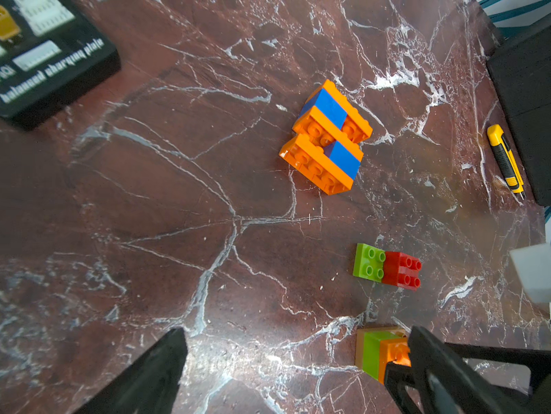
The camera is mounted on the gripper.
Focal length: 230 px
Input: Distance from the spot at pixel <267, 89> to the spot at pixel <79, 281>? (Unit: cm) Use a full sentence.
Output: Between the spot at pixel <79, 281> and the spot at pixel <267, 89>, the distance is 18.6 cm.
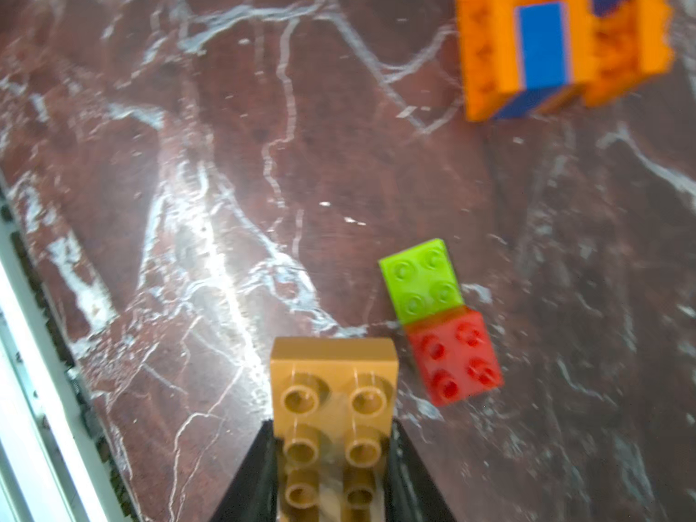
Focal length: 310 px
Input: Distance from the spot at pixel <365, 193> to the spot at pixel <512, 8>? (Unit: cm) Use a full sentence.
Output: Between the spot at pixel <512, 8> and the spot at pixel <365, 193>, the distance is 9.2 cm.
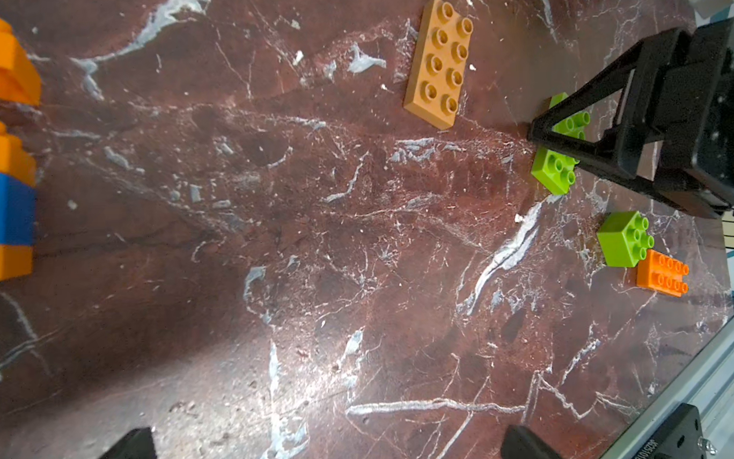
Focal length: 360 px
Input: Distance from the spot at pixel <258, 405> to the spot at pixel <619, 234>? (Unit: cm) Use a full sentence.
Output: Between the spot at pixel <619, 234> and the spot at pixel <258, 405>, the distance is 29.7 cm.
